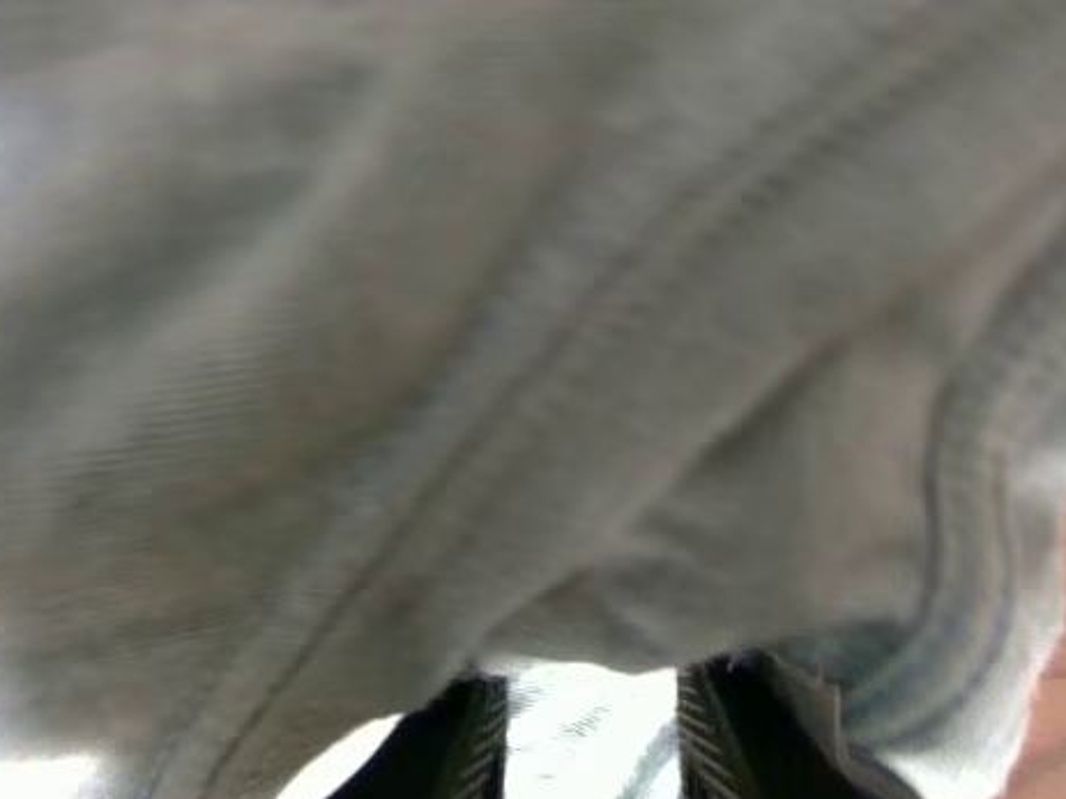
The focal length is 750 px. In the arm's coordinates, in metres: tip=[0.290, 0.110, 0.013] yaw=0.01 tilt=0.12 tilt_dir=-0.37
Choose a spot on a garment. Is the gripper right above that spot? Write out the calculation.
Garment: at (493, 335)
Where the gripper would land: (573, 586)
Gap right in the image ≈ -0.010 m
Gap up in the image ≈ 0.038 m
Image right, in the arm's axes = (cos(yaw), sin(yaw)) = (cos(0.01), sin(0.01)) = (1.000, 0.010)
Image up, in the arm's axes = (-sin(yaw), cos(yaw)) = (-0.010, 1.000)
Move = gap right × image right + gap up × image up = -0.010 × (1.000, 0.010) + 0.038 × (-0.010, 1.000) = (-0.010, 0.038) m
New position = tip + move = (0.290, 0.110) + (-0.010, 0.038) = (0.280, 0.148) m
Length of the move = √((-0.010)² + 0.038²) = 0.039 m
Lined up (within 0.02 m)? 0.039 ≥ 0.02, so no
